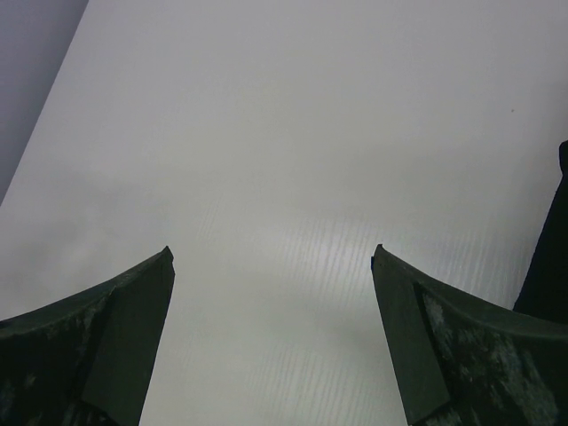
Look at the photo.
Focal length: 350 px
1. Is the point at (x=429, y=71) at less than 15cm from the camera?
nope
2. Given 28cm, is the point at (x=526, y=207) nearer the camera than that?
yep
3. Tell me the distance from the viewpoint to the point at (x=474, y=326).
About 7.2cm.
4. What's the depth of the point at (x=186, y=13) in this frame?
I'd estimate 47.9cm.
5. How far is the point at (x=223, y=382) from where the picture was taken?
Approximately 28.5cm.
